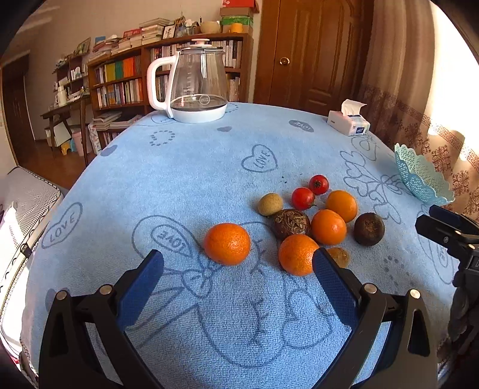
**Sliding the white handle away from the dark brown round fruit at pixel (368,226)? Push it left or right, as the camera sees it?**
left

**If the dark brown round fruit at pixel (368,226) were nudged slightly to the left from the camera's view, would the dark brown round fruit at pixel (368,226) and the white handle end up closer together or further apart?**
closer together

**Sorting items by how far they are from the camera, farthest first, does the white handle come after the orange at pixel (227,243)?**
no

